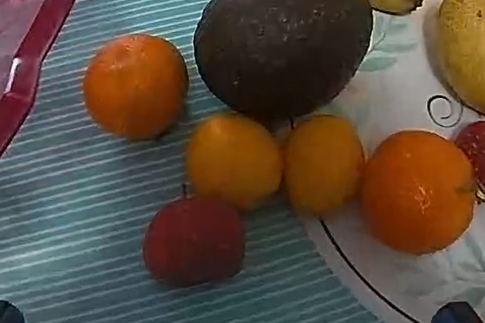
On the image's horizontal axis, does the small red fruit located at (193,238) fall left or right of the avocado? left
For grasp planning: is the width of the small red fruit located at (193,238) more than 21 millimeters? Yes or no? yes
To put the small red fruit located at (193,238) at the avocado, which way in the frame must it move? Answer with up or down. up
